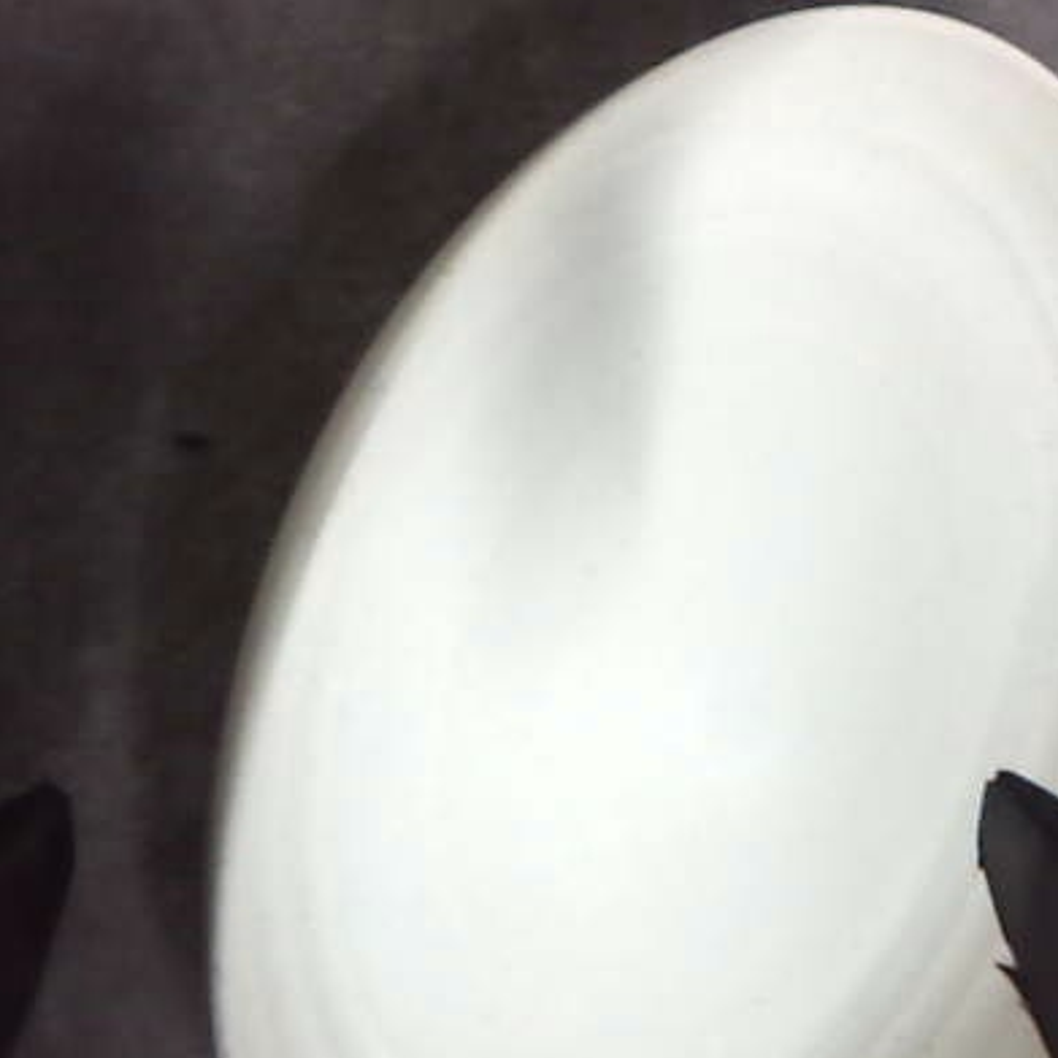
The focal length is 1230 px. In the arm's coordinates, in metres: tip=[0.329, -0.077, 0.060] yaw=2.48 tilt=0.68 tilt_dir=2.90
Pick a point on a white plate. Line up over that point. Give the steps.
White plate: at (761, 496)
Where the gripper would land: (362, 732)
Gap right in the picture ~ 0.072 m
Gap up in the picture ~ 0.026 m
Picture right, in the arm's axes = (cos(yaw), sin(yaw)) = (cos(2.48), sin(2.48)) = (-0.789, 0.614)
Picture up, in the arm's axes = (-sin(yaw), cos(yaw)) = (-0.614, -0.789)
Move = gap right * picture right + gap up * picture up = 0.072 * (-0.789, 0.614) + 0.026 * (-0.614, -0.789) = (-0.073, 0.024) m
New position = tip + move = (0.329, -0.077) + (-0.073, 0.024) = (0.256, -0.053) m
Length of the move = sqrt((-0.073)**2 + 0.024**2) = 0.077 m
Lined up to begin with (within 0.02 m)? 0.077 >= 0.02, so no
